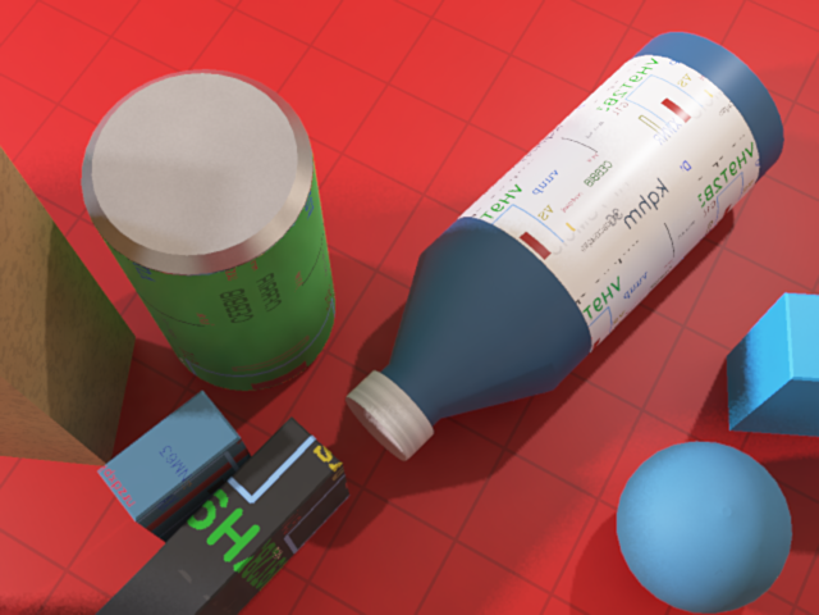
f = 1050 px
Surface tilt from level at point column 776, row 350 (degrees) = 90 degrees
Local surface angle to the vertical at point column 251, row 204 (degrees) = 90 degrees
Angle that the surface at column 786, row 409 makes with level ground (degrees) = 90 degrees
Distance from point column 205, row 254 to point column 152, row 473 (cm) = 7.8cm
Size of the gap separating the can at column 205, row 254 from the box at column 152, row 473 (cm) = 1.8cm
